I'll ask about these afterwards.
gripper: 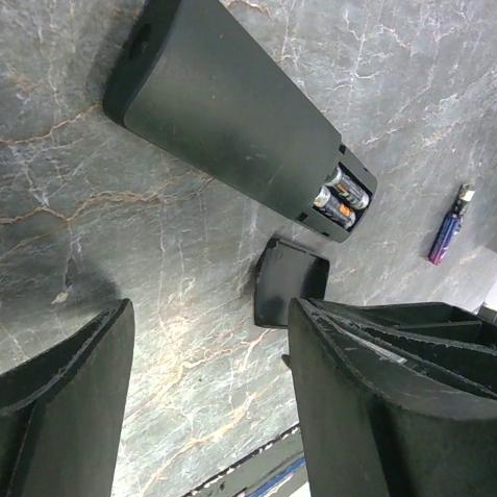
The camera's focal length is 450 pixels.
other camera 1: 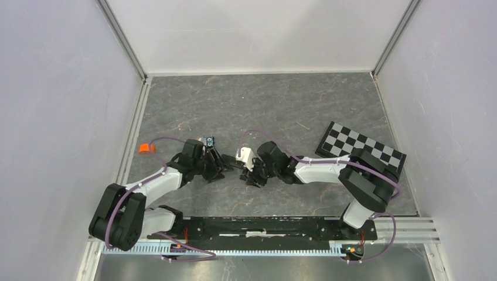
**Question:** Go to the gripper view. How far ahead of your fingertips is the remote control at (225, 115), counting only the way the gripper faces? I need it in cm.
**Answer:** Along where the gripper points, the separation between its tips and the remote control at (225, 115) is 2.7 centimeters.

